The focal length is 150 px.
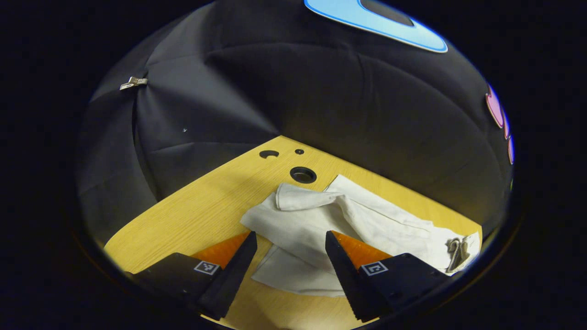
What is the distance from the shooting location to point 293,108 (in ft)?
0.971

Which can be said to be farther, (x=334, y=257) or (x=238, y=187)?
(x=238, y=187)

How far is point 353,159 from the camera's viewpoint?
319 mm

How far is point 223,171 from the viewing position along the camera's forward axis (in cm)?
24.6

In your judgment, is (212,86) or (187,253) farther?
(212,86)

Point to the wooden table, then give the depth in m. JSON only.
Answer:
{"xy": [202, 206], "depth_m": 0.170}

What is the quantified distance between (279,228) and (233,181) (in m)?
0.119

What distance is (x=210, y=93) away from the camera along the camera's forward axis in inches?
11.92

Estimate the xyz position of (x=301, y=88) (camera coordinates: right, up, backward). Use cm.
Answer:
(1.7, 18.0, -25.0)

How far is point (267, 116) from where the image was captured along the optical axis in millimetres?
344

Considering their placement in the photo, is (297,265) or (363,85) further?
(363,85)

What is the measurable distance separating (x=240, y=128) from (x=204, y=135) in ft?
0.393

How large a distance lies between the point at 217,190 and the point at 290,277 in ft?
0.564

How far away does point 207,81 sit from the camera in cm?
28.2

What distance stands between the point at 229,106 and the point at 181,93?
177mm

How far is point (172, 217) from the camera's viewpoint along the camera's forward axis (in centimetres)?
13.7

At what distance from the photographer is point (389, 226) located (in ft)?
0.611

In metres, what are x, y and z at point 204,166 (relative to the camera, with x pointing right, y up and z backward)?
(-0.287, 0.008, -0.411)
